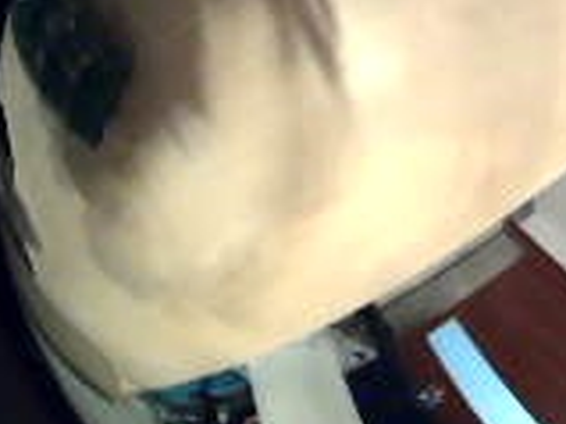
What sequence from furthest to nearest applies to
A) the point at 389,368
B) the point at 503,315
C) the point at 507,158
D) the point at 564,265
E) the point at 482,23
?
the point at 503,315, the point at 564,265, the point at 389,368, the point at 507,158, the point at 482,23

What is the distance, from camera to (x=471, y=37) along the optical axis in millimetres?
76

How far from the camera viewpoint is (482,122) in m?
0.101

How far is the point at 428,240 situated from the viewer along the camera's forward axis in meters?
0.153

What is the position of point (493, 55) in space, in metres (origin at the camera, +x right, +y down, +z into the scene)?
(0.084, -0.069, 0.079)

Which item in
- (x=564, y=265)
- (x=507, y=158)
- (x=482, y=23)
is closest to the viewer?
(x=482, y=23)

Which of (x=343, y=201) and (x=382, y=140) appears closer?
(x=382, y=140)

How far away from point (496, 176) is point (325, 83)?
0.378 feet

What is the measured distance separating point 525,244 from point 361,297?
1453mm

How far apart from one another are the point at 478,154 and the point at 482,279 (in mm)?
1485

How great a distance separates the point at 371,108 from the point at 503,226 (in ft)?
5.281

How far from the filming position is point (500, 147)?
4.34 inches

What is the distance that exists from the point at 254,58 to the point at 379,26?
0.046 m

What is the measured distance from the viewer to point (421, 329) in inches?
52.76

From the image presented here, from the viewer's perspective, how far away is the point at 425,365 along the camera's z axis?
1.235 metres

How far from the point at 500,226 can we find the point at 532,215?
0.696 ft

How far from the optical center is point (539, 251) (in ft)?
3.070

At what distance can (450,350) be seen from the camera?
3.813 ft

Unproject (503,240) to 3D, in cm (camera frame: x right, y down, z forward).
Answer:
(118.0, 24.5, 120.6)

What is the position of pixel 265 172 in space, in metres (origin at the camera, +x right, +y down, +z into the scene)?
(-0.008, -0.016, 0.122)

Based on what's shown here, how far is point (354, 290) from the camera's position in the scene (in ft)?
0.582

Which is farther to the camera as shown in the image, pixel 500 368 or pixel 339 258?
pixel 500 368

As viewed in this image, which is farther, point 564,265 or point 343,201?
point 564,265
